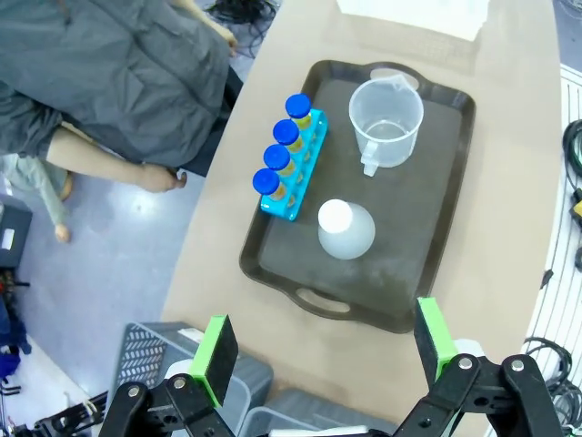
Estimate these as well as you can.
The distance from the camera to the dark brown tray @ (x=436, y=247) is 445 millimetres.
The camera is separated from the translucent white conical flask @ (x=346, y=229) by 363 millimetres.
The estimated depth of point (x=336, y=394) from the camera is 464 millimetres.
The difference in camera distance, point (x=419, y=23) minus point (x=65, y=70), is 109 millimetres.
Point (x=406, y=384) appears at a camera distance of 440 millimetres.
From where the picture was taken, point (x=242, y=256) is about 506 millimetres away.
